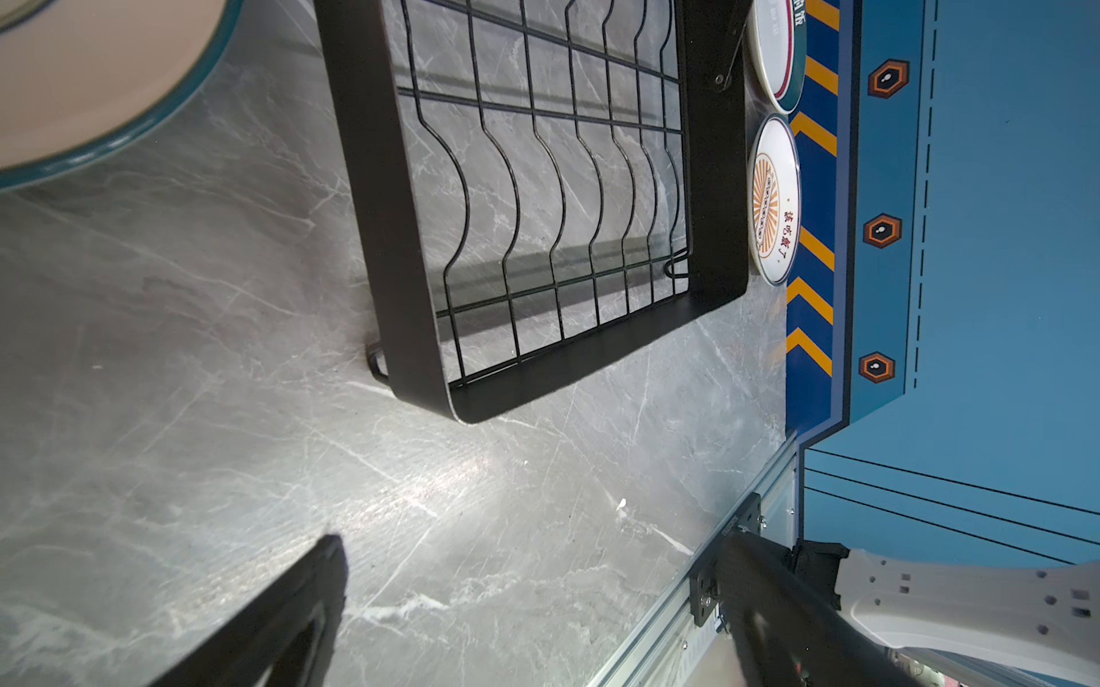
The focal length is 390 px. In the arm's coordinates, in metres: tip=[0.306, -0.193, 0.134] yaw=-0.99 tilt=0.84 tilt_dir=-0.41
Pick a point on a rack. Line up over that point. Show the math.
Rack: at (544, 130)
Where the gripper would land: (366, 442)
Gap right in the picture ≈ 0.107 m
Gap up in the picture ≈ 0.164 m
Picture right, in the arm's axes = (cos(yaw), sin(yaw)) = (cos(-0.99), sin(-0.99)) = (0.549, -0.836)
Picture up, in the arm's axes = (-sin(yaw), cos(yaw)) = (0.836, 0.549)
Move = gap right × picture right + gap up × picture up = 0.107 × (0.549, -0.836) + 0.164 × (0.836, 0.549) = (0.196, 0.001) m
Target = tip + move = (0.306, -0.193) + (0.196, 0.001) = (0.502, -0.192) m
Length of the move = √(0.196² + 0.001²) = 0.196 m
Lined up before the move (within 0.02 m)? 0.196 ≥ 0.02, so no
